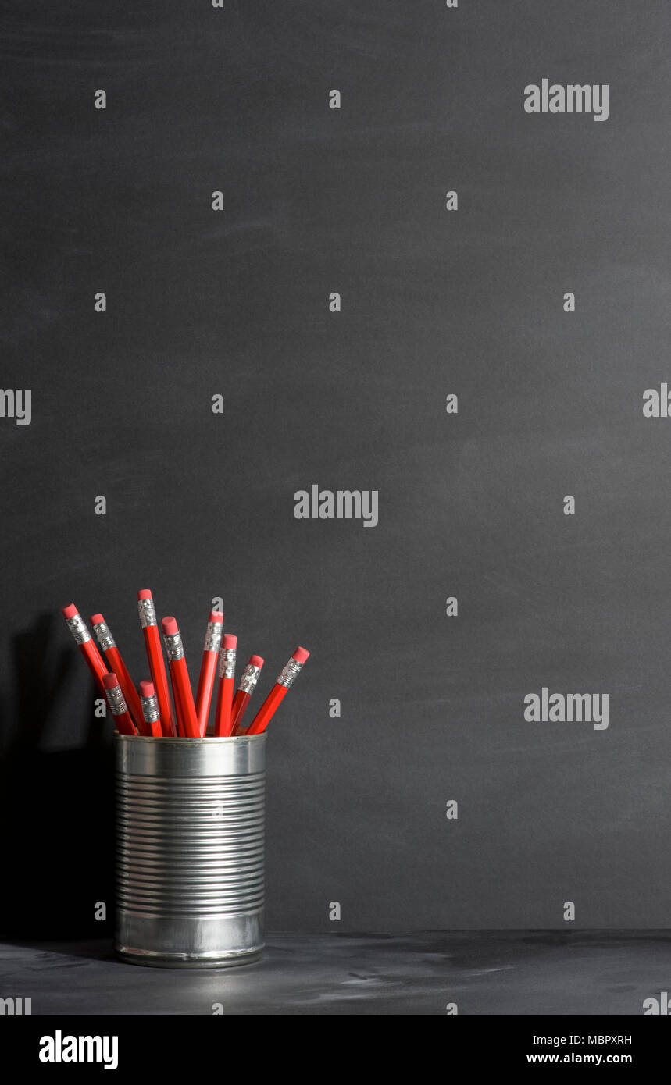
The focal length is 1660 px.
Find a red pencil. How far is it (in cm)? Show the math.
Location: (155, 659)
Opposite edges: (142, 588), (169, 737)
Size in pixels = sqrt((169 - 142)^2 + (737 - 588)^2) = 151 px
Physical size: about 7.5 cm
Distance from the camera = focal length * physical size / size in pixels = 1660 * 7.5 / 151 = 82.5 cm
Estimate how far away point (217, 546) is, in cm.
88.2
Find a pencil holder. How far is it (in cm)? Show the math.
Location: (190, 851)
Opposite edges: (188, 965), (190, 740)
Size in pixels = sqrt((190 - 188)^2 + (965 - 740)^2) = 225 px
Physical size: about 10.8 cm
Distance from the camera = focal length * physical size / size in pixels = 1660 * 10.8 / 225 = 79.7 cm
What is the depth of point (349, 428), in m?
0.89
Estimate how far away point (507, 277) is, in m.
0.89
